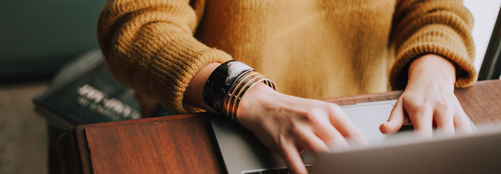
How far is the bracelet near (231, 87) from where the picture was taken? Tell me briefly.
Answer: It's about 46.5cm away.
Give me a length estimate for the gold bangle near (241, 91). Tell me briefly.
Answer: I make the gold bangle near (241, 91) about 5.4cm.
